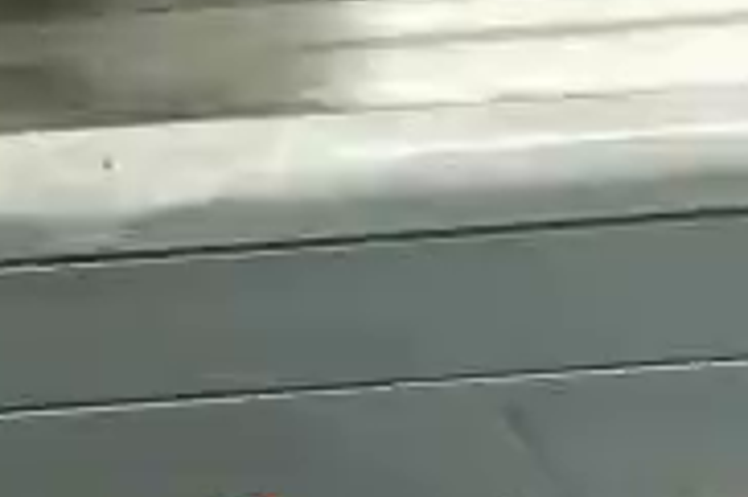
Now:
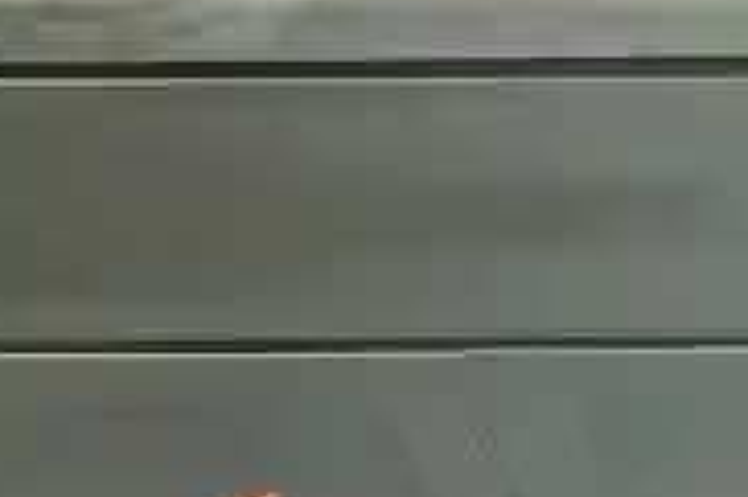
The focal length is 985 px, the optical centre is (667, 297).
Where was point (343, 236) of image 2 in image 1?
[245, 338]
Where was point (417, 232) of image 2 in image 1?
[314, 331]
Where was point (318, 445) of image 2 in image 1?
[265, 442]
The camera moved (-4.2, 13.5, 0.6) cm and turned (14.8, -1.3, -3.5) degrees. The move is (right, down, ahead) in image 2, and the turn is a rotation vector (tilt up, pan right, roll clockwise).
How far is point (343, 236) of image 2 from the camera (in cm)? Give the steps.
In image 1: (245, 338)
Lens distortion: small
Corrected for the turn = (245, 338) rotated by (-14.8, 1.3, 3.5) degrees = (245, 573)
Parallax in y = 573 - 236 = 337 px
Pixels from centre = 573 - 297 = 276 px
Depth = (focal length × move down - pixels from centre × move ahead) / parallax = (985 × 13.5 - 276 × 0.6) / 337 = (13297.5 - 165.6) / 337 = 13131.9 / 337 = 39.0 cm
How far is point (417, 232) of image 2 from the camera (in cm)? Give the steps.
In image 1: (314, 331)
Lens distortion: small
Corrected for the turn = (314, 331) rotated by (-14.8, 1.3, 3.5) degrees = (316, 570)
Parallax in y = 570 - 232 = 338 px
Pixels from centre = 570 - 297 = 273 px
Depth = (focal length × move down - pixels from centre × move ahead) / parallax = (985 × 13.5 - 273 × 0.6) / 338 = (13297.5 - 163.8) / 338 = 13133.7 / 338 = 38.9 cm
